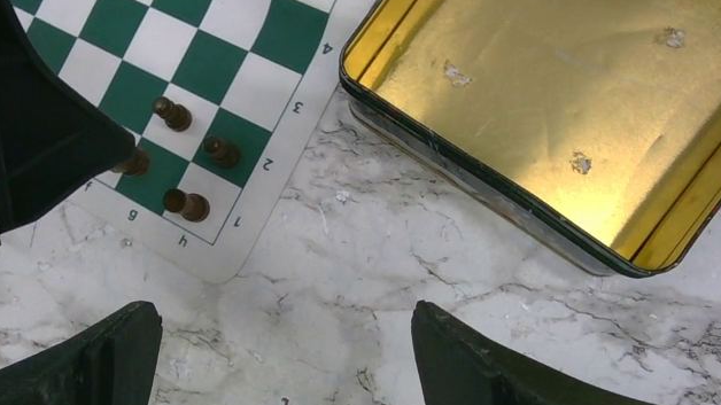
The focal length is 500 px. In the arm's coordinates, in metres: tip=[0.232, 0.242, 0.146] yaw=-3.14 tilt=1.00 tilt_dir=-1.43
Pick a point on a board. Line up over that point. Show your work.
Board: at (222, 41)
Going straight down, the gripper lands at: (342, 311)
Gap right in the image ≈ -0.069 m
Gap up in the image ≈ 0.160 m
Image right, in the arm's axes = (cos(yaw), sin(yaw)) = (cos(-3.14), sin(-3.14)) = (-1.000, -0.002)
Image up, in the arm's axes = (-sin(yaw), cos(yaw)) = (0.002, -1.000)
Move = gap right · image right + gap up · image up = -0.069 · (-1.000, -0.002) + 0.160 · (0.002, -1.000) = (0.069, -0.160) m
New position = tip + move = (0.232, 0.242) + (0.069, -0.160) = (0.301, 0.082) m
Distance to move = √(0.069² + (-0.160)²) = 0.174 m
Lined up to begin with (within 0.02 m)? 0.174 ≥ 0.02, so no
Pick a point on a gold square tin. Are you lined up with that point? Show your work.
Gold square tin: at (580, 87)
Going straight down, the gripper lands at: (342, 311)
Gap right in the image ≈ 0.126 m
Gap up in the image ≈ 0.113 m
Image right, in the arm's axes = (cos(yaw), sin(yaw)) = (cos(-3.14), sin(-3.14)) = (-1.000, -0.002)
Image up, in the arm's axes = (-sin(yaw), cos(yaw)) = (0.002, -1.000)
Move = gap right · image right + gap up · image up = 0.126 · (-1.000, -0.002) + 0.113 · (0.002, -1.000) = (-0.126, -0.113) m
New position = tip + move = (0.232, 0.242) + (-0.126, -0.113) = (0.106, 0.129) m
Distance to move = √((-0.126)² + (-0.113)²) = 0.169 m
Lined up (within 0.02 m)? 0.169 ≥ 0.02, so no
